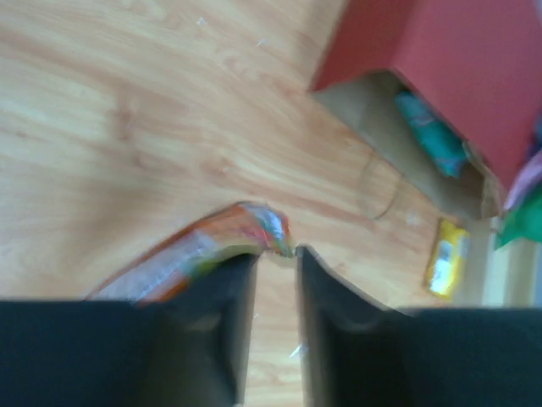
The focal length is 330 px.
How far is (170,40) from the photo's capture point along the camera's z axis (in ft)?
0.912

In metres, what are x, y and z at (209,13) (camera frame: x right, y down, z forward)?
(-0.060, -0.174, 0.297)

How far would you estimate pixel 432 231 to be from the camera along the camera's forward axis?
52.2 cm

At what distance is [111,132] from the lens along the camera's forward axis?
0.833 feet

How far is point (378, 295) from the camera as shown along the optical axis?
44.9 cm

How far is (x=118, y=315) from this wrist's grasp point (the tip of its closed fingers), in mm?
117

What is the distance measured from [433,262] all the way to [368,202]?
17.4 centimetres

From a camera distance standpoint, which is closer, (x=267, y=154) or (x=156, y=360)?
(x=156, y=360)

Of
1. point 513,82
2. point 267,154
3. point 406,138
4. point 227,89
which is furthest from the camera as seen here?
point 406,138

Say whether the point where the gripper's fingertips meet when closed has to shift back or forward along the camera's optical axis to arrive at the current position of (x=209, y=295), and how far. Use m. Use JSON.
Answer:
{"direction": "back", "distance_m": 0.066}

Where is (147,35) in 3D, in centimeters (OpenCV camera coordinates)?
(-10.5, -13.9, 26.7)

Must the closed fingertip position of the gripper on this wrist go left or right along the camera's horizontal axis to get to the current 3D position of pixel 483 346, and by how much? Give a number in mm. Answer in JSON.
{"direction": "right", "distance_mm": 21}

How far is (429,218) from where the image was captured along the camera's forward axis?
51.6 centimetres

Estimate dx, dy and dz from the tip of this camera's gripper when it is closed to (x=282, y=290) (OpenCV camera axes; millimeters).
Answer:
(7, 71, 205)

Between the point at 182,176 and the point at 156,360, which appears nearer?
the point at 156,360

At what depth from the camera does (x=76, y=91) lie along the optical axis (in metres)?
0.240

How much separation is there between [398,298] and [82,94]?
452 millimetres

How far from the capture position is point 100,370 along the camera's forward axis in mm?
30

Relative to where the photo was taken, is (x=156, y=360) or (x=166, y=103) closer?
(x=156, y=360)

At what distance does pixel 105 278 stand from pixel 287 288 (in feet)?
0.593

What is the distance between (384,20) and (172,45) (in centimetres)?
20.0

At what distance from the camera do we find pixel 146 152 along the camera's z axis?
27.0 cm

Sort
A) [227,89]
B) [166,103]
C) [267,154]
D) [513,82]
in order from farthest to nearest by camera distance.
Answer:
[513,82] > [267,154] > [227,89] > [166,103]

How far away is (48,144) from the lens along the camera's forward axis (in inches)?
9.10

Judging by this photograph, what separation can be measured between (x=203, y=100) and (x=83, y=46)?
0.098 metres

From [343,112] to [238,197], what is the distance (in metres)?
0.174

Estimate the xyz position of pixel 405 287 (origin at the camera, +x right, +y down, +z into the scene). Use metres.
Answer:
(0.190, 0.119, 0.484)
